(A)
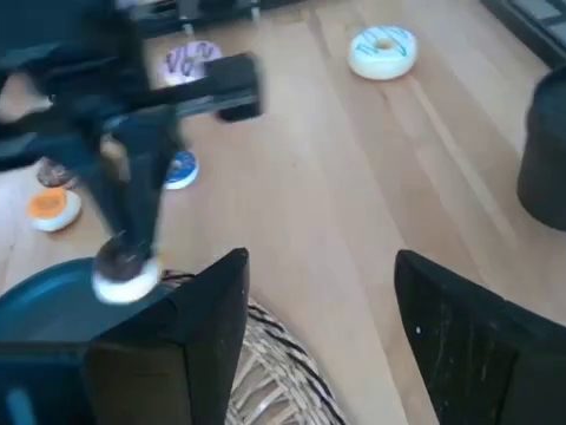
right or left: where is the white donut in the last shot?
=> Right.
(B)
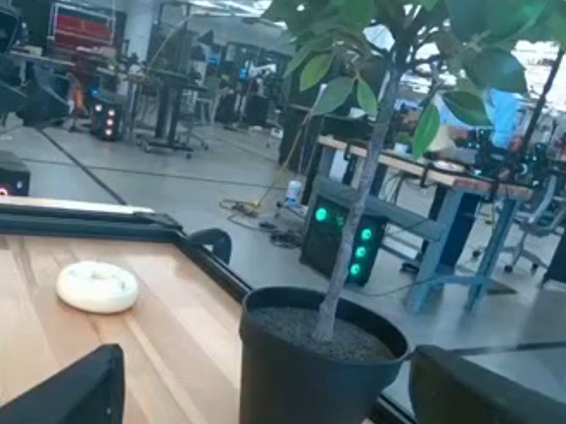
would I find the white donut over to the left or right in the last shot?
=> Left.
